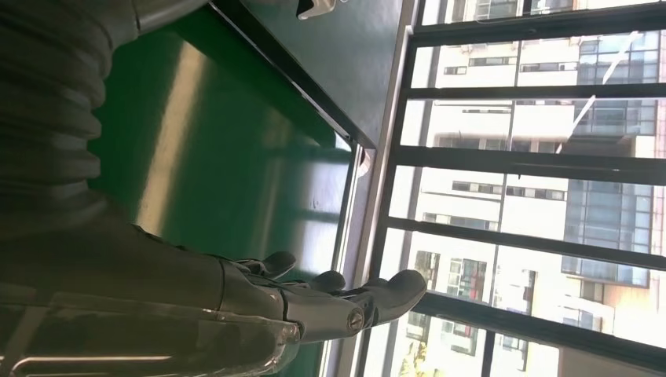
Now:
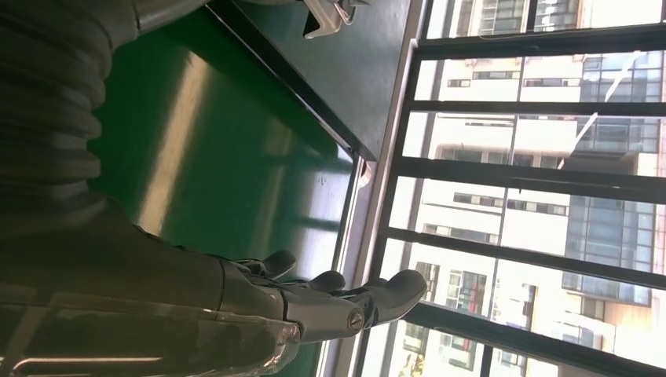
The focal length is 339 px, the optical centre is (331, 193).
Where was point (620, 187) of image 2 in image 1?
[618, 170]
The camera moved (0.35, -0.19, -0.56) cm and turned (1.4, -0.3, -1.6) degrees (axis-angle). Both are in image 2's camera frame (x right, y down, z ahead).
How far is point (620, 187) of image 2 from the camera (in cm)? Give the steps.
Same point in image 1: (618, 170)
Lens distortion: small
With the camera's turn undone = (618, 170) rotated by (-1.4, 0.3, 1.6) degrees = (621, 186)
Parallax in x = 621 − 620 = 1 px, too small to triangulate
Estimated depth ≈ 189.2 cm
